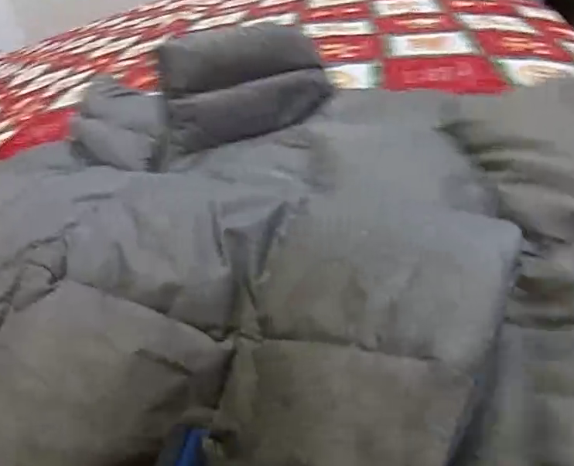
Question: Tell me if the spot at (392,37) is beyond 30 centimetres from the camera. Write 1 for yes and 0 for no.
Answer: 1

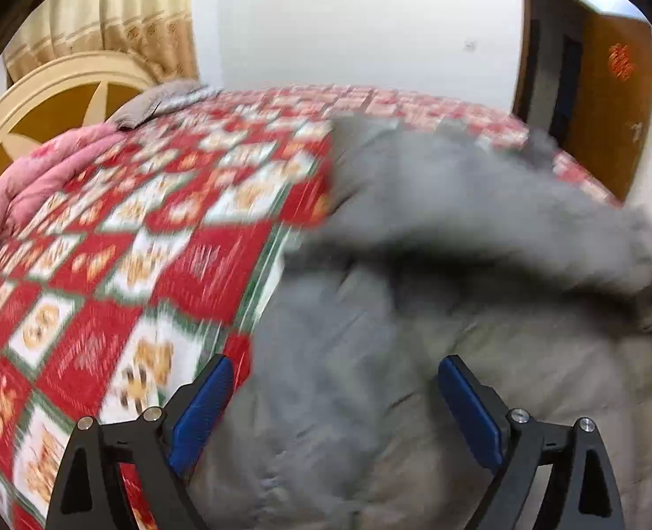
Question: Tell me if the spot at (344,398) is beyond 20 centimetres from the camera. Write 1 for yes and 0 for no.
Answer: 0

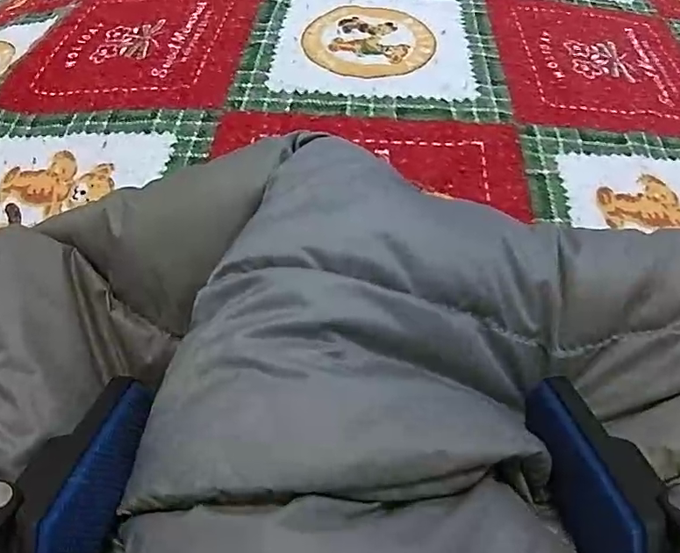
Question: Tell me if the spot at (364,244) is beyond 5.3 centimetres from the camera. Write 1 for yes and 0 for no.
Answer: 1

